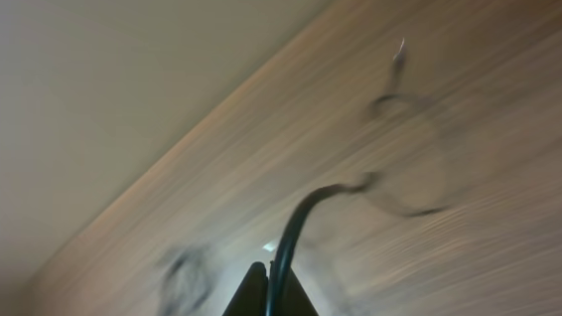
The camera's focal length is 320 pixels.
1. Give an estimate of the distance between pixel (507, 34) and pixel (168, 199). In millimetres, please. Roughly is fine.
559
2. what depth is pixel (168, 199) at
In millimetres, please. Roughly is fine.
601
3. depth of pixel (261, 243)
In millimetres, please. Roughly is fine.
447
4. Give the depth of pixel (62, 233) relative to the camera. In millimetres, please. Roughly is fine.
754
5. What's the distance to pixel (384, 285) from the camera position (millimetres)? Roughly is fine.
341
6. What's the distance from my viewpoint to pixel (174, 156) (millimetres)? Roughly is fine.
625
7. Find the depth of pixel (507, 34). In millimetres, please. Roughly is fine.
338
8. how far is it pixel (322, 163) to pixel (384, 285)
In millimetres, please. Roughly is fine.
163
